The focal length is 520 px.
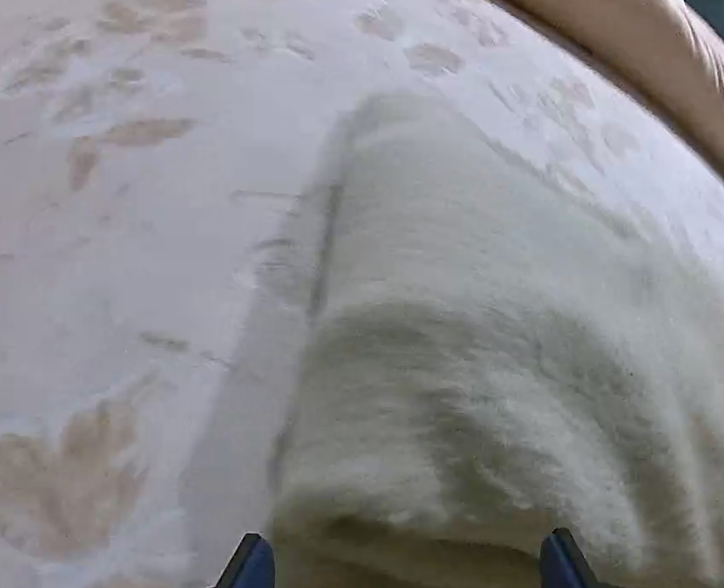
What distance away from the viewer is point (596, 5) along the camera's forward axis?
0.656 metres

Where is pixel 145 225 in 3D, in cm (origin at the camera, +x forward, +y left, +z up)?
(20.9, 9.1, 3.2)

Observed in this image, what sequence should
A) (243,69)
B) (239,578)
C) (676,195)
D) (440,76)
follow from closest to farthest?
(239,578) → (243,69) → (440,76) → (676,195)

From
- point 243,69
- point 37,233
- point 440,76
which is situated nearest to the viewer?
point 37,233

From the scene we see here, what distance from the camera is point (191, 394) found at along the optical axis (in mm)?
177

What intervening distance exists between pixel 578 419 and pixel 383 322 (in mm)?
74

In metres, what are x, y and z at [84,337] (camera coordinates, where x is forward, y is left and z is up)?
(0.171, 0.100, -0.011)

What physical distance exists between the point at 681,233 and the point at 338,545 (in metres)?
0.491

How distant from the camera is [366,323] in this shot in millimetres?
167

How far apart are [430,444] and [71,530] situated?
4.53 inches

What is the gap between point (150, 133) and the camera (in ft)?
0.788

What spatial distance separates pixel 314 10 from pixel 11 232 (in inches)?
12.07

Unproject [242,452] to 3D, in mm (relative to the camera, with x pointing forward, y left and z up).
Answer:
(172, 42, -53)

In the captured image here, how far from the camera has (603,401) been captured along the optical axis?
0.172m

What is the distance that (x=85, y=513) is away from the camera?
0.454 ft

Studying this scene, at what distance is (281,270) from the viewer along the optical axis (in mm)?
225

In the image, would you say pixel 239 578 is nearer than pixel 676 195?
Yes

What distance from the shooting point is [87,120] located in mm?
229

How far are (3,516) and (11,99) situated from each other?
0.676 ft

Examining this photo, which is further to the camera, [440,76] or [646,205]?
[646,205]

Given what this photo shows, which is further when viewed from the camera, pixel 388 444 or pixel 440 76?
pixel 440 76

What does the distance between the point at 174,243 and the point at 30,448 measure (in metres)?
0.100

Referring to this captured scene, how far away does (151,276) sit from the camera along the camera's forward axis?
7.75 inches
